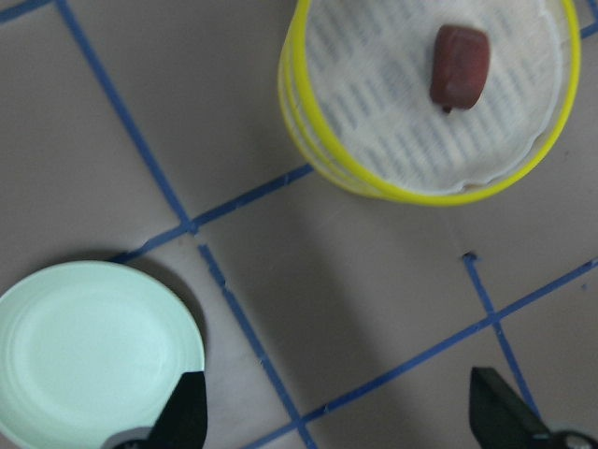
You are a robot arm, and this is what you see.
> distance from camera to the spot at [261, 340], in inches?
Approximately 17.5 in.
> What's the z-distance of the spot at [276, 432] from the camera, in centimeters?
Approximately 46.0 cm.
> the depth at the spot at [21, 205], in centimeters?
Approximately 39.3 cm.
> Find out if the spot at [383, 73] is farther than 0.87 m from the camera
No.
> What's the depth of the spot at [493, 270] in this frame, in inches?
Approximately 18.4 in.
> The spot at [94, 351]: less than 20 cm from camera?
No.
